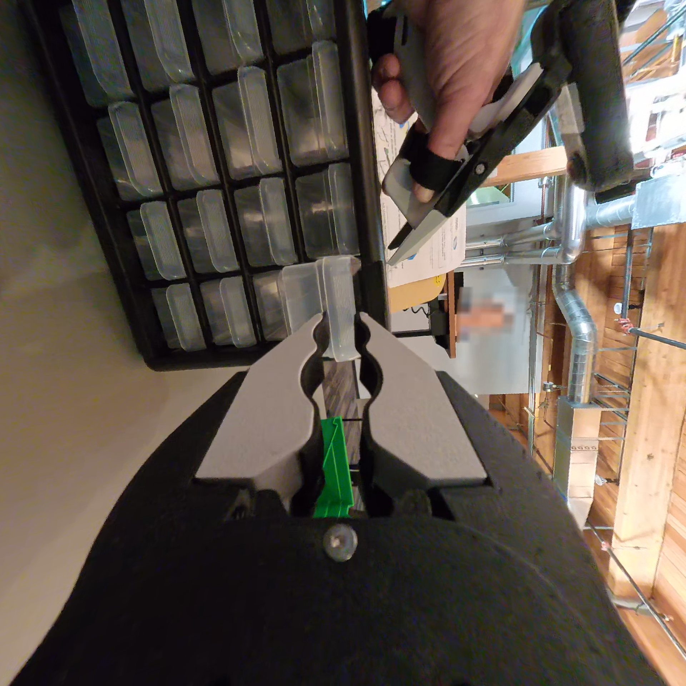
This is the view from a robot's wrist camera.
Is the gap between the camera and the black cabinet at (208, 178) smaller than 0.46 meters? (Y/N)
Y
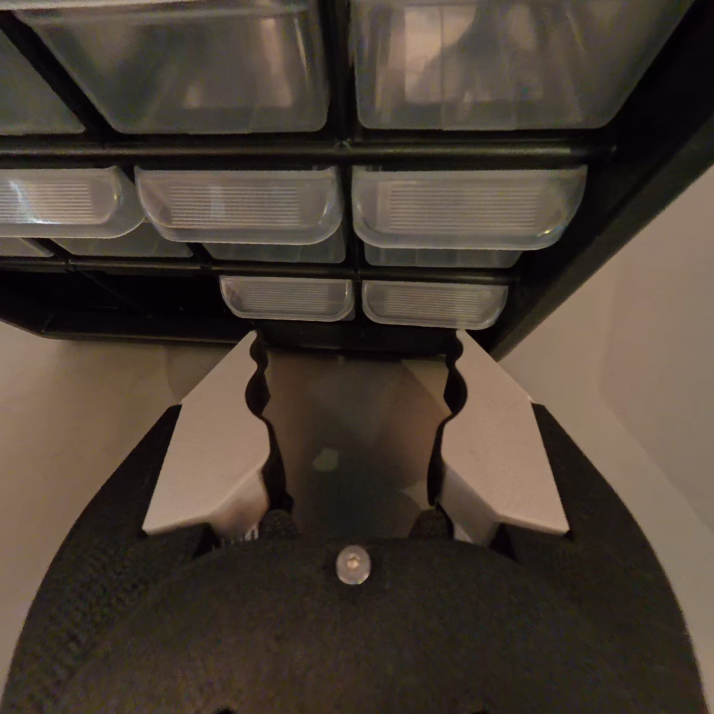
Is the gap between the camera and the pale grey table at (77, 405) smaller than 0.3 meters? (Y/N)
Y
